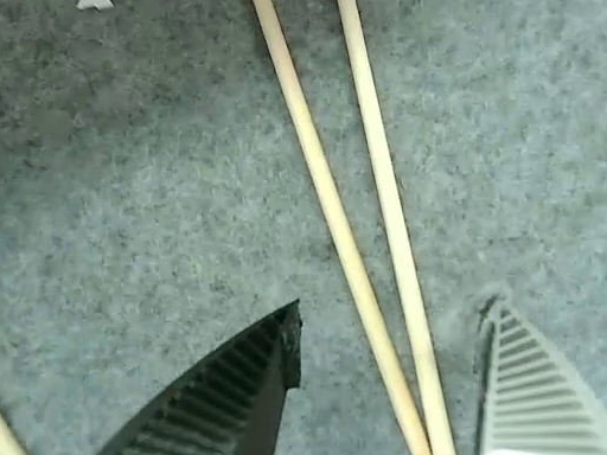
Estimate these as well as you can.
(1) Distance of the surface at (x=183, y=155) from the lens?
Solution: The surface at (x=183, y=155) lies at roughly 16.7 cm from the camera.
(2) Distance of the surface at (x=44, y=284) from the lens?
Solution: The surface at (x=44, y=284) lies at roughly 16.6 cm from the camera.
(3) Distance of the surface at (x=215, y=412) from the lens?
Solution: The surface at (x=215, y=412) lies at roughly 9.6 cm from the camera.
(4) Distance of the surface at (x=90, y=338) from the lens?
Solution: The surface at (x=90, y=338) lies at roughly 15.9 cm from the camera.
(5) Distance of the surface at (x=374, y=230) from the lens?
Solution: The surface at (x=374, y=230) lies at roughly 15.1 cm from the camera.
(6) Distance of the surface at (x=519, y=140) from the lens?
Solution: The surface at (x=519, y=140) lies at roughly 14.9 cm from the camera.
